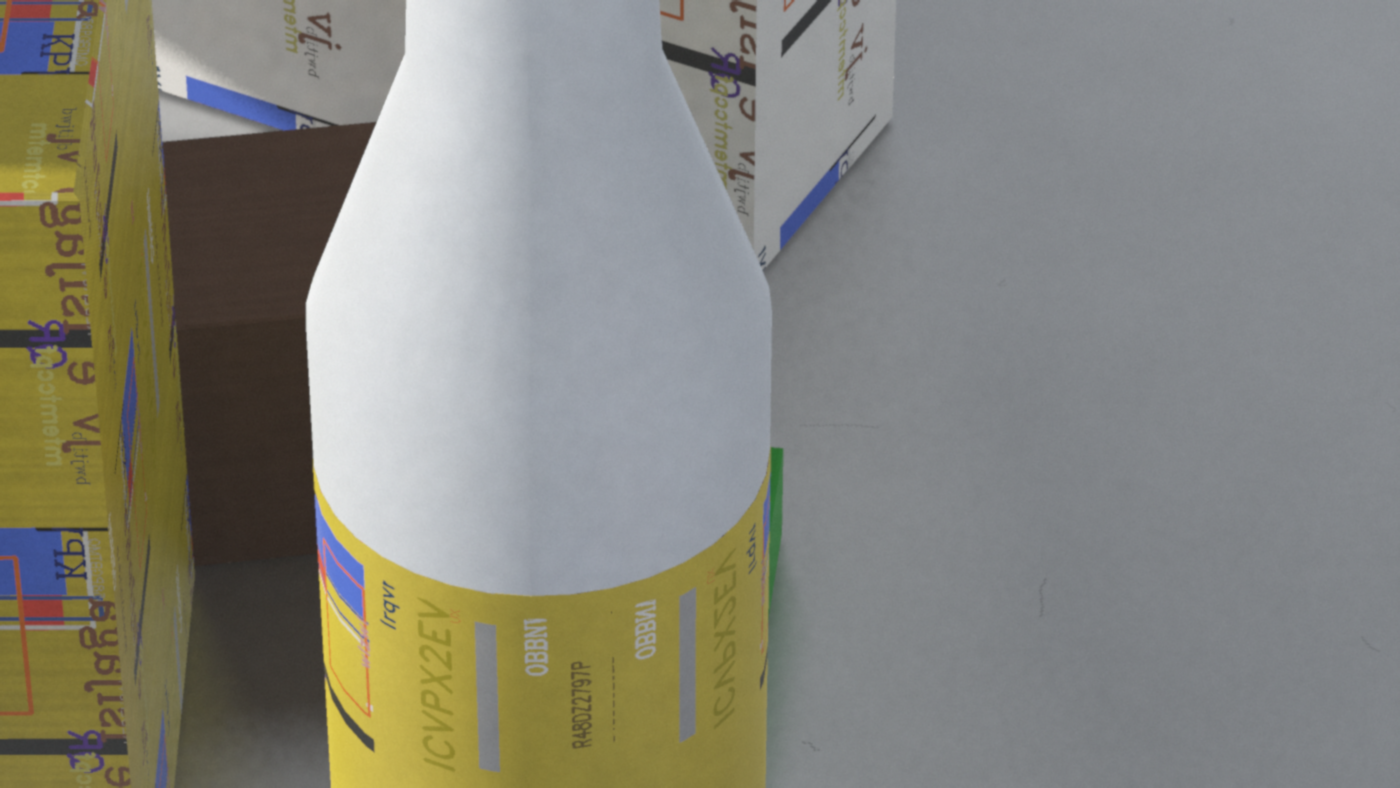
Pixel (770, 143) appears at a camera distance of 35.6 inches.
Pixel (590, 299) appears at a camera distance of 26.0 inches.
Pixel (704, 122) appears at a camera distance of 35.4 inches.
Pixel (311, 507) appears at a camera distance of 33.7 inches.
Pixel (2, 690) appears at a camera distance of 29.1 inches.
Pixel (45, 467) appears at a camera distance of 28.1 inches.
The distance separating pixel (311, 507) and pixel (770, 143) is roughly 4.2 inches.
